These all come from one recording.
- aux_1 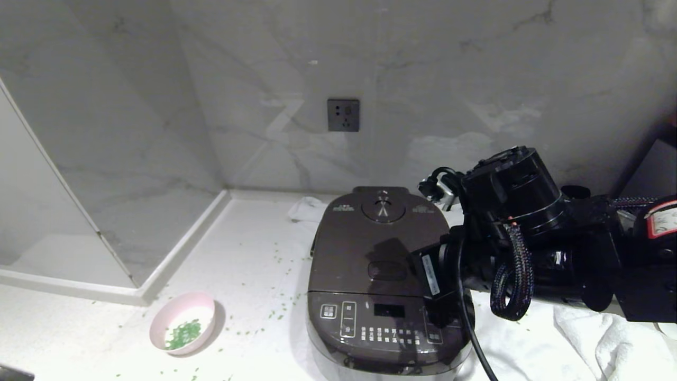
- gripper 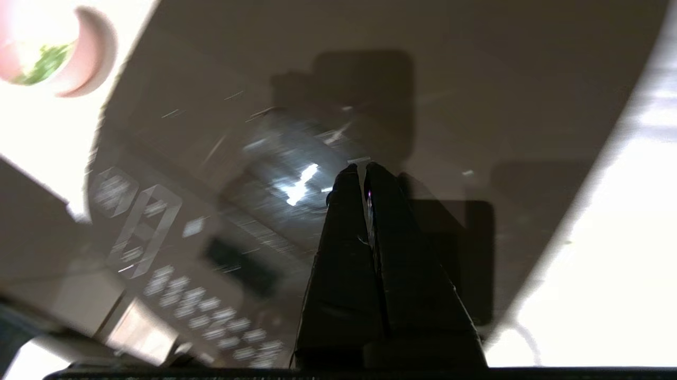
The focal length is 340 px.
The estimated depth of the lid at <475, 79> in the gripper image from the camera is 14 cm.
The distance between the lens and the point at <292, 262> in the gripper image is 16 cm.
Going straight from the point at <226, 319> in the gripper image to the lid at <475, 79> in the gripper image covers 16 cm.
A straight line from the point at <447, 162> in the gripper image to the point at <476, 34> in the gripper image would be 6 cm long.
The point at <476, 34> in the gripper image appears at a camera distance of 14 cm.
